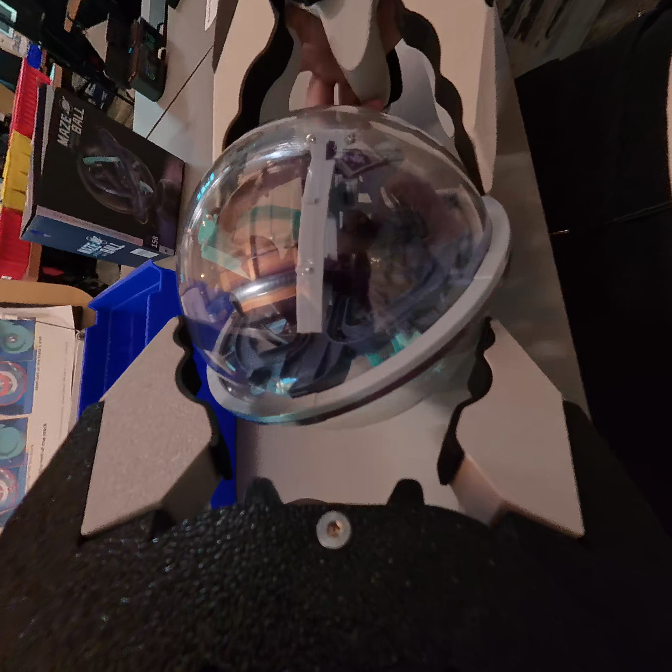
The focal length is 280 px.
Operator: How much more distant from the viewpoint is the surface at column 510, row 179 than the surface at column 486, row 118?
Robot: ~2.8 inches
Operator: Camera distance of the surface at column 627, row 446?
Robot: ~7.5 inches
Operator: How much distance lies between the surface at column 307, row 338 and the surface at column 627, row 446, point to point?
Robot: ~9.4 inches
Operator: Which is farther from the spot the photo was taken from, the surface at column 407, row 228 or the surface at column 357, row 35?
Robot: the surface at column 357, row 35
